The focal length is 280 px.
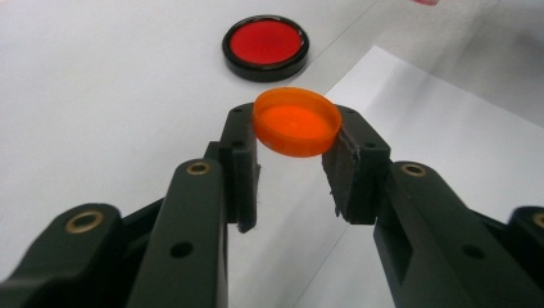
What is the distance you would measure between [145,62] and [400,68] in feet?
0.665

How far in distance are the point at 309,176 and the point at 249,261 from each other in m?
0.059

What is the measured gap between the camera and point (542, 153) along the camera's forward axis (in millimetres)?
172

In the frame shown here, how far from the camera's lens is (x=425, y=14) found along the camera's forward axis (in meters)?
0.251

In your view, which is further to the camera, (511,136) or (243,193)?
(511,136)

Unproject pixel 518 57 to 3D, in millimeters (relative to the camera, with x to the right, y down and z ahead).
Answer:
(196, -76, 218)

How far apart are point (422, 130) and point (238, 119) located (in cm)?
14.2

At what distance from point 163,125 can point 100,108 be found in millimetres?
52

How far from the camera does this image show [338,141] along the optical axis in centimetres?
9.0

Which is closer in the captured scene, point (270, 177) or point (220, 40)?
point (270, 177)

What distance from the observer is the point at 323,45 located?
231 millimetres

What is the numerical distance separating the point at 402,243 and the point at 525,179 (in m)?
0.148

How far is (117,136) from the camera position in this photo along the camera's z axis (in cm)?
18.5

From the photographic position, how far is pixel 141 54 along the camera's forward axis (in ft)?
0.753

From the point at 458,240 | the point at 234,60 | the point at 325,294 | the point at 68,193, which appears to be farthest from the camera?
the point at 234,60

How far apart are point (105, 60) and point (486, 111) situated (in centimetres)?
29.1

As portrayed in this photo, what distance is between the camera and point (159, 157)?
0.176m

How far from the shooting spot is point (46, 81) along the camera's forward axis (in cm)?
21.5

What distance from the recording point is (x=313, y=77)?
0.693 feet

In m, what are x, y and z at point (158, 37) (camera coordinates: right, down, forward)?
(-0.098, -0.101, 0.241)

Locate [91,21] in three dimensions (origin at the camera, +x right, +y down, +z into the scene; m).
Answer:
(-0.167, -0.123, 0.256)

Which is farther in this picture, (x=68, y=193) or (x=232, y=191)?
(x=68, y=193)

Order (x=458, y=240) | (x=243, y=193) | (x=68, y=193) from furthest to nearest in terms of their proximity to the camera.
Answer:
(x=68, y=193) > (x=243, y=193) > (x=458, y=240)
